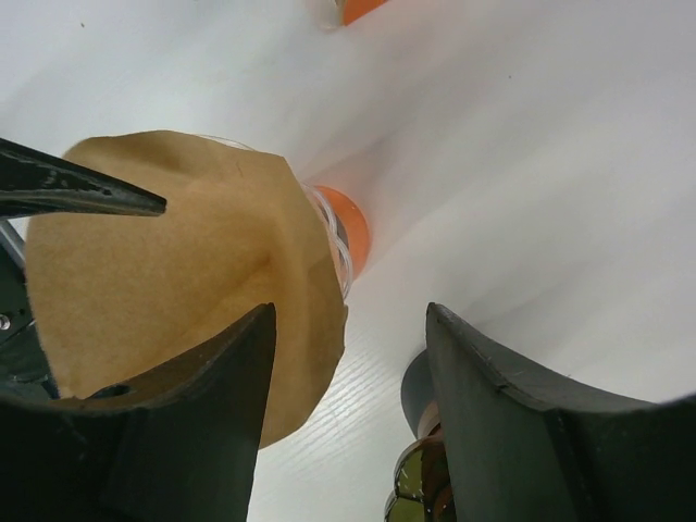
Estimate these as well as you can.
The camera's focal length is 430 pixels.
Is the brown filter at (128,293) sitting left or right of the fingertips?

Left, that's it.

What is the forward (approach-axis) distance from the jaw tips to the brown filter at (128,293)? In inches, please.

Around 0.3 in to go.

